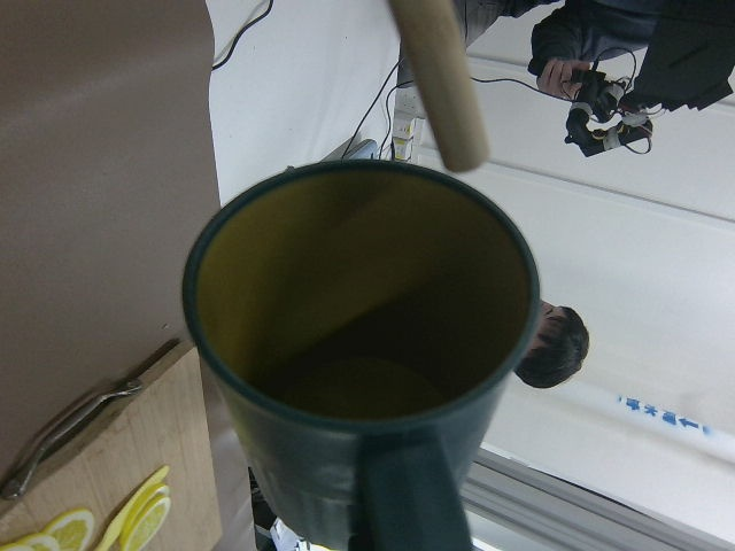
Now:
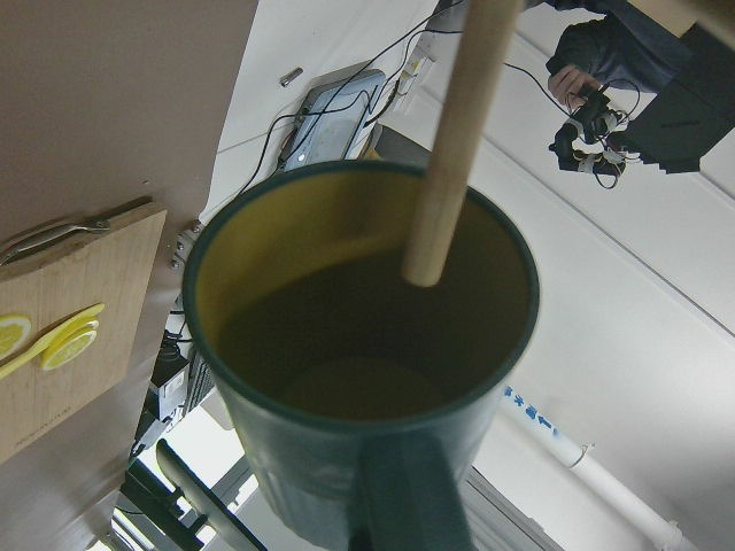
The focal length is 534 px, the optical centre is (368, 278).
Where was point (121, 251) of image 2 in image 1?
[163, 405]
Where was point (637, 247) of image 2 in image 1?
[703, 205]
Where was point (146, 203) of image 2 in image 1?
[174, 347]
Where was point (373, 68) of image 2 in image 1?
[361, 139]
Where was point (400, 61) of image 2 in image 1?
[385, 124]
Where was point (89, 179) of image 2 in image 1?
[100, 343]
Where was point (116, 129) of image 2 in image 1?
[109, 281]
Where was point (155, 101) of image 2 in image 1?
[139, 240]
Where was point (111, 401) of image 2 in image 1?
out of view
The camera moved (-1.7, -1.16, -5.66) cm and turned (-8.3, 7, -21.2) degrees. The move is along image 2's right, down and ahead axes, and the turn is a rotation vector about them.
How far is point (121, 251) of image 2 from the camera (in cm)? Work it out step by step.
Same point in image 1: (163, 405)
Lens distortion: small
With the camera's turn undone = (163, 405) rotated by (8.3, -7, 21.2) degrees = (69, 234)
Disparity in x = 69 - 121 = -52 px
Pixels from centre = 69 - 368 = -299 px
Depth = (focal length * move right - pixels from centre * move ahead) / disparity = (534 * (-1.7) - (-299) * (-5.66)) / (-52) = (-907.8 - 1692.34) / (-52) = -2600.14 / (-52) = 50.0 cm
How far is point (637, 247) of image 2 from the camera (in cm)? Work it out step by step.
Same point in image 1: (703, 205)
Lens distortion: small
With the camera's turn undone = (703, 205) rotated by (8.3, -7, 21.2) degrees = (640, 243)
Disparity in y = 243 - 247 = -4 px, too small to triangulate
Depth by eye ~ 234.9 cm
